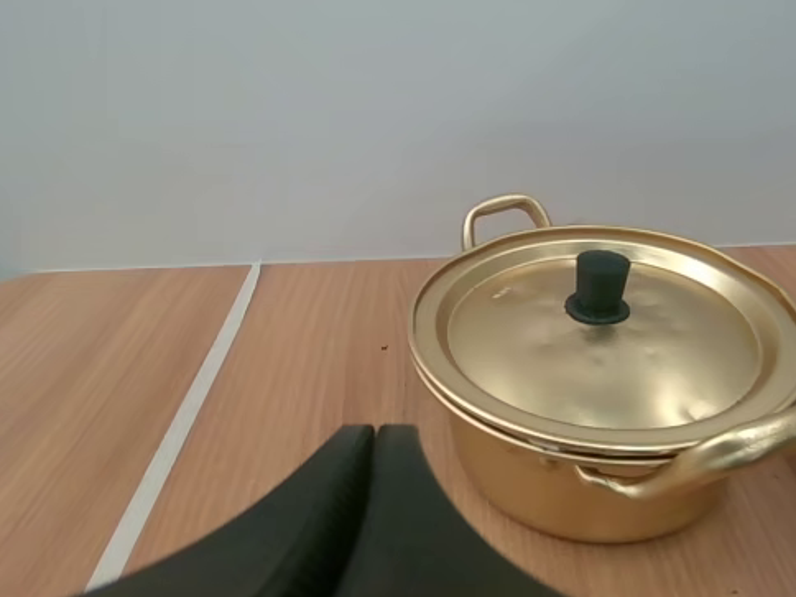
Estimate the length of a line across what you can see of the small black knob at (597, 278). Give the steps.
Physical span ≈ 3.1 cm
Endpoints: (596, 325), (599, 251)
Span in pixels = √((599 - 596)² + (325 - 251)²) = 74 px
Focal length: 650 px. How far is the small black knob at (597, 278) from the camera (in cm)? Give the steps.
Distance from the camera = focal length × physical span / span in pixels = 650 × 3.1 / 74 = 27.2 cm
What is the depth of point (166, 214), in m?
0.48
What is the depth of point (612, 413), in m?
0.23
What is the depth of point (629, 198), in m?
0.47
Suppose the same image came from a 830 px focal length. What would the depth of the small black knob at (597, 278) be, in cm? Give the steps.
Distance from the camera = focal length × physical span / span in pixels = 830 × 3.1 / 74 = 34.8 cm
